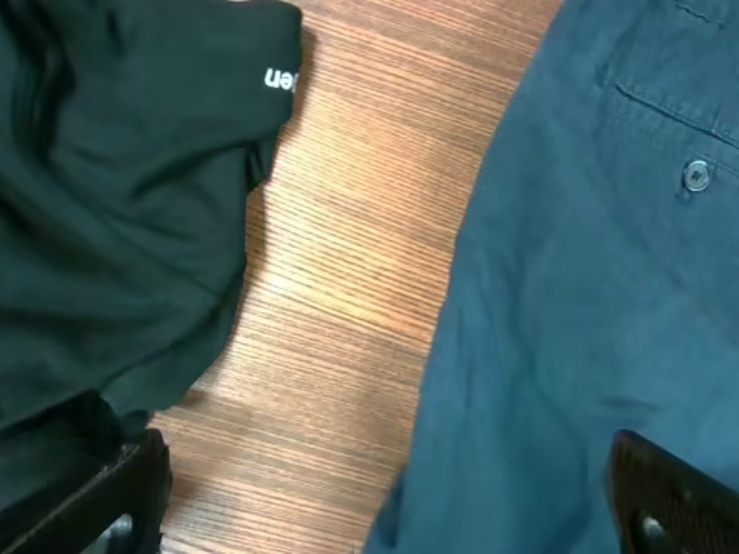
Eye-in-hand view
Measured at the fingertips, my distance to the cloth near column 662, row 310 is 21.4 cm.
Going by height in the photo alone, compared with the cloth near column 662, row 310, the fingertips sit lower.
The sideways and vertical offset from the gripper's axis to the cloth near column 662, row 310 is 14.0 cm right and 5.5 cm down.
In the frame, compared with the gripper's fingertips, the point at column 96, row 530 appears lower.
